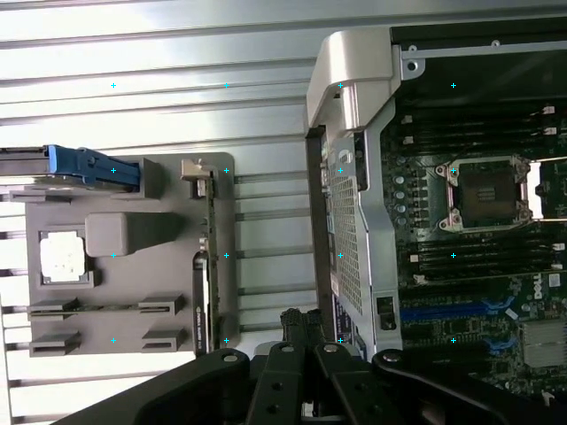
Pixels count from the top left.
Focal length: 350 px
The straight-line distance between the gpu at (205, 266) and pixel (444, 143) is 26.3 centimetres.
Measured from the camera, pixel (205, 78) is 36.9 centimetres away.
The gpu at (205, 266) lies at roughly 29.1 centimetres from the camera.
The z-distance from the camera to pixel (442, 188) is 35.3 centimetres.
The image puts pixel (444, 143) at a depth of 35.2 centimetres.
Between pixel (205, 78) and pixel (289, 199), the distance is 15.7 centimetres.
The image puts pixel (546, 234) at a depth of 35.6 centimetres.
